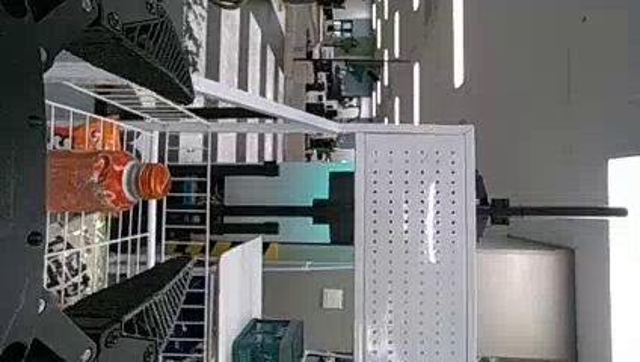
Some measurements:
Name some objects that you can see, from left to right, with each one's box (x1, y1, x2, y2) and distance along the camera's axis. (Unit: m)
black metal stand: [211, 172, 628, 244], 1.417 m
white board: [217, 238, 263, 362], 1.371 m
green plastic crate: [232, 320, 305, 362], 1.332 m
white perforated metal panel: [356, 127, 475, 362], 0.522 m

